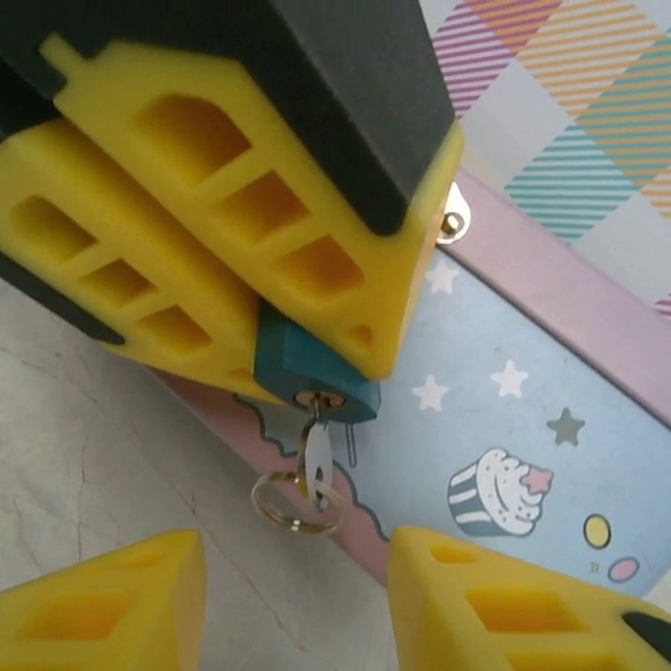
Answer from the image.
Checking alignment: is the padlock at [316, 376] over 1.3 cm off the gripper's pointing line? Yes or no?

yes

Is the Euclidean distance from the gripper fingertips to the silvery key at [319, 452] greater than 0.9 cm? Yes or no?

yes

